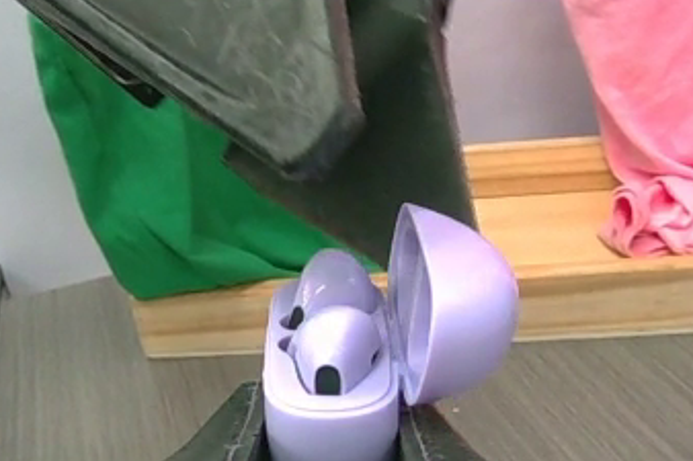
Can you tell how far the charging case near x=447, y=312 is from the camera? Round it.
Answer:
The range from the camera to the charging case near x=447, y=312 is 11 centimetres.
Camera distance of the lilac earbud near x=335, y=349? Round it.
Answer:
Looking through the camera, the lilac earbud near x=335, y=349 is about 12 centimetres away.
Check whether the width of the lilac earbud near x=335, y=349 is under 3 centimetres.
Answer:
Yes.
